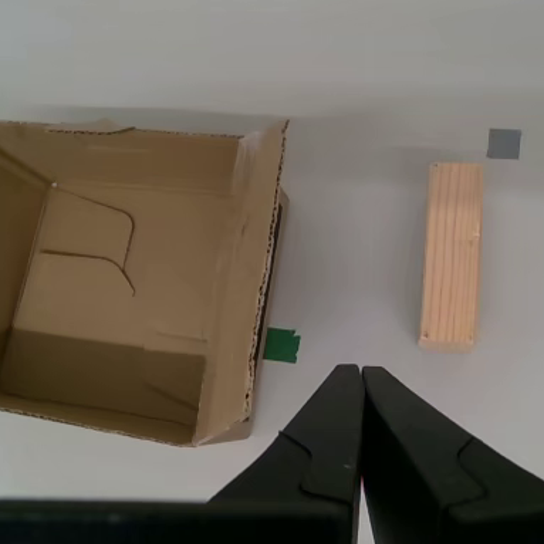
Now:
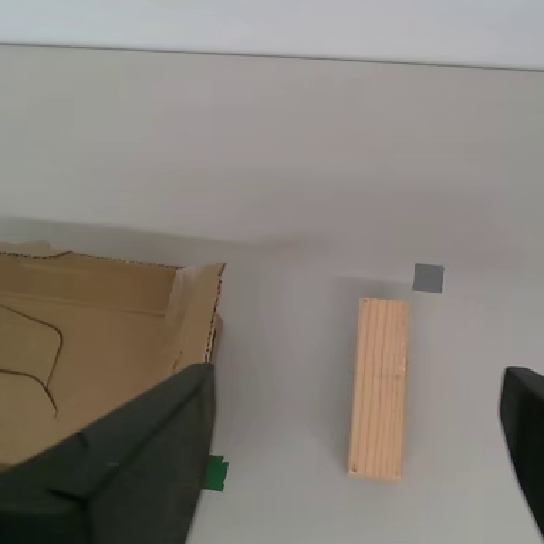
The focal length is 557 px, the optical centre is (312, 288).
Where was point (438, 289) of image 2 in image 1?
[514, 155]
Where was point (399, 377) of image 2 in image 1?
[473, 242]
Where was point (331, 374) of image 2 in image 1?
[400, 247]
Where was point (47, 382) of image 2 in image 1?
[123, 265]
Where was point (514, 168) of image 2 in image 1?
out of view
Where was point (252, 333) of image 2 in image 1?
[318, 209]
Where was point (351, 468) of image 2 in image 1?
[423, 334]
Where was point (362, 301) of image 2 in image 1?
[433, 166]
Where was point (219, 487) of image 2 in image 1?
[291, 360]
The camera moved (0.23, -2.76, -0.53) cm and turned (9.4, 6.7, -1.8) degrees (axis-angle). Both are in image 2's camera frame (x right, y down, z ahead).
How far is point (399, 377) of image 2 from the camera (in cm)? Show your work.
Match in image 1: (473, 242)
Lens distortion: small
Without the rotation = (473, 242) rotated by (-9.4, -6.7, 1.8) degrees = (404, 338)
Parallax in y = 338 - 377 = -39 px
Pixels from centre = 338 - 288 = 50 px
Depth = (focal length · move down - pixels from centre · move ahead) / parallax = (557 · (-2.76) - 50 · (-0.53)) / (-39) = (-1537.32 - (-26.5)) / (-39) = -1510.82 / (-39) = 38.7 cm
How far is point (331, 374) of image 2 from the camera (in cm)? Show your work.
Match in image 1: (400, 247)
Lens distortion: small
Without the rotation = (400, 247) rotated by (-9.4, -6.7, 1.8) degrees = (334, 340)
Parallax in y = 340 - 374 = -34 px
Pixels from centre = 340 - 288 = 52 px
Depth = (focal length · move down - pixels from centre · move ahead) / parallax = (557 · (-2.76) - 52 · (-0.53)) / (-34) = (-1537.32 - (-27.56)) / (-34) = -1509.76 / (-34) = 44.4 cm
